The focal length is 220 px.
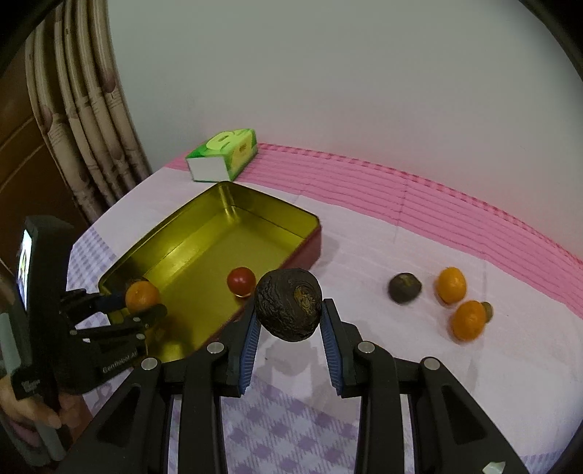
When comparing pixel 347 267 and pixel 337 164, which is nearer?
pixel 347 267

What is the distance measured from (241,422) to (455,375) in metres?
0.20

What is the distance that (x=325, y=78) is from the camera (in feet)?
1.06

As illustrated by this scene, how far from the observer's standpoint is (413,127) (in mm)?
305

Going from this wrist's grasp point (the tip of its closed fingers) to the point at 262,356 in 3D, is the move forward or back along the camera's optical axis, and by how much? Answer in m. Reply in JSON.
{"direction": "forward", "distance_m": 0.061}

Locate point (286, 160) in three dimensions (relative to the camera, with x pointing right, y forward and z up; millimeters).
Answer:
(-7, 433, 176)

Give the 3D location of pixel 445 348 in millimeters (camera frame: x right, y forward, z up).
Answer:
(155, 169, -100)

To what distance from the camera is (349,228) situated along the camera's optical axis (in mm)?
291

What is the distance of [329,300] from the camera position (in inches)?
4.41

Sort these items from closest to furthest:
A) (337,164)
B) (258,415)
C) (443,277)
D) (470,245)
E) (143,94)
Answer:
(258,415) < (443,277) < (470,245) < (337,164) < (143,94)

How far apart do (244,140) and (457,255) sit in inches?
16.60

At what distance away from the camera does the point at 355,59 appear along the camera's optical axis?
27.0 cm

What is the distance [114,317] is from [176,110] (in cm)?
67.4

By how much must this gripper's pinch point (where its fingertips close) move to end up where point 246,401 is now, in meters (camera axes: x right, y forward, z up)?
(-0.039, 0.031, -0.098)

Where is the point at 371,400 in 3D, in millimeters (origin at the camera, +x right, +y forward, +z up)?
(24, 52, -45)

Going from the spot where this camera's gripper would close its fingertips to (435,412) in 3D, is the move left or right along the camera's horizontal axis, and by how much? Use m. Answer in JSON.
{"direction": "right", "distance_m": 0.041}

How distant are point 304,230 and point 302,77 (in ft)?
1.03

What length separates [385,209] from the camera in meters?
0.31

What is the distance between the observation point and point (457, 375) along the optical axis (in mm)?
146

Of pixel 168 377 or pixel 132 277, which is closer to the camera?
pixel 168 377

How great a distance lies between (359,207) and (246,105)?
0.37 metres

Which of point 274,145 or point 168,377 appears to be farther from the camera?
point 274,145

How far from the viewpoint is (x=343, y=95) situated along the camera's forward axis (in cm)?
33.3

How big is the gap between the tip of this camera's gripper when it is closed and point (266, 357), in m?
0.09

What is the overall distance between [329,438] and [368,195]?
326 mm

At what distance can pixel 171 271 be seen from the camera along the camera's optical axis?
266 mm

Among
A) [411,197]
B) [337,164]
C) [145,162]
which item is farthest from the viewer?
[145,162]
